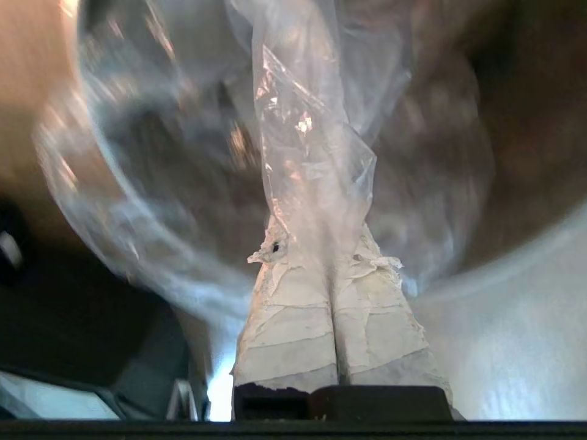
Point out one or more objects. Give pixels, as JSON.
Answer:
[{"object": "trash bag", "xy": [313, 123]}]

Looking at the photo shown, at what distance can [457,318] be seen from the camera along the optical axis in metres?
0.672

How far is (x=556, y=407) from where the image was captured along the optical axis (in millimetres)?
805

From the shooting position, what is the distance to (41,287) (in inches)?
19.10

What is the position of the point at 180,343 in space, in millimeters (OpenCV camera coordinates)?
(-181, 197, 625)

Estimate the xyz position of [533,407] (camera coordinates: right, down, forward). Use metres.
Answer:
(0.487, 0.381, 0.804)

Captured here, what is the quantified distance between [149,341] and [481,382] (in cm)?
62.9

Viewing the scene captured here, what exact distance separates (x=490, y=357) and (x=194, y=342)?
53.5cm

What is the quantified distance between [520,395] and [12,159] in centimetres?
96.6

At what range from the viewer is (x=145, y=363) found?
1.622ft

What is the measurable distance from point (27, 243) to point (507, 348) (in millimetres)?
802

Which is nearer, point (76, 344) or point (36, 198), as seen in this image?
point (76, 344)

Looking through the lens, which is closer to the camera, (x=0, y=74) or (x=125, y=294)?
(x=0, y=74)

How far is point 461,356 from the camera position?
28.61 inches

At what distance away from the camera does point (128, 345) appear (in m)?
0.475

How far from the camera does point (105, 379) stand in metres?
0.421

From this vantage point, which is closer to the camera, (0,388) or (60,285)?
(0,388)

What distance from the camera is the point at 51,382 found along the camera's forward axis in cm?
38.8
